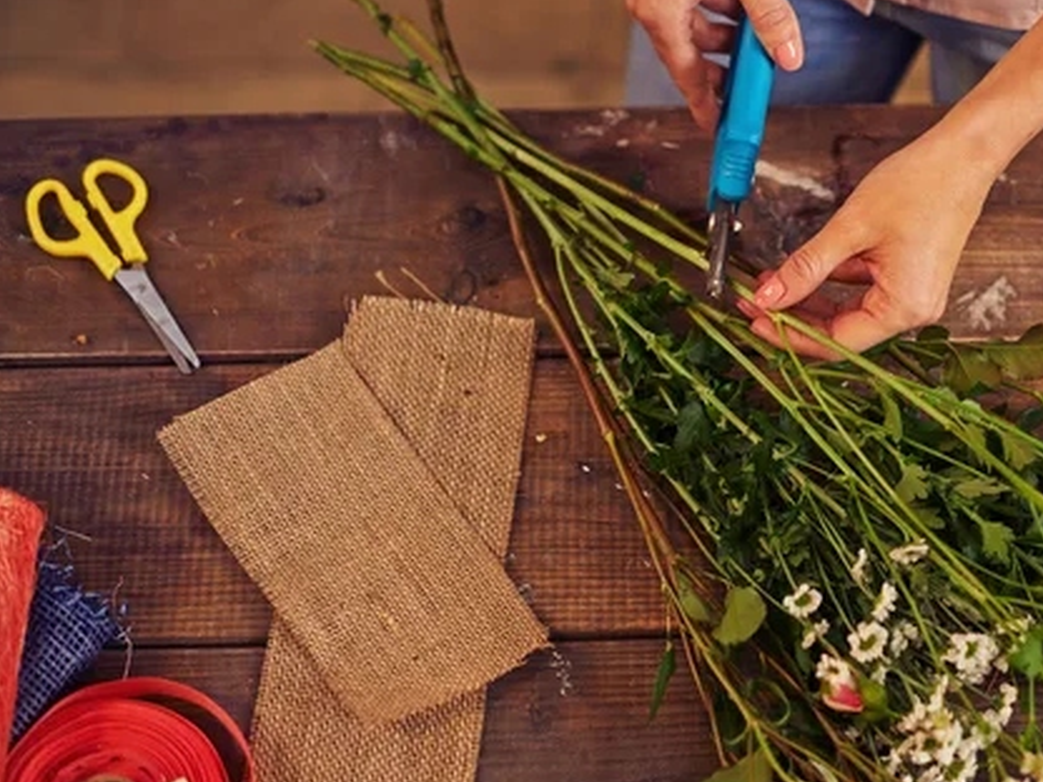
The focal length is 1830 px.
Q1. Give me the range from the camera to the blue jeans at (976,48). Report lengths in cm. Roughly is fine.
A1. 114 cm.

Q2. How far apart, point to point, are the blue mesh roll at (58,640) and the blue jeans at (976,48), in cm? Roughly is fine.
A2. 63 cm.

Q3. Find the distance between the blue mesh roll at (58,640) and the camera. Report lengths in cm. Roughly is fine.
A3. 91 cm.

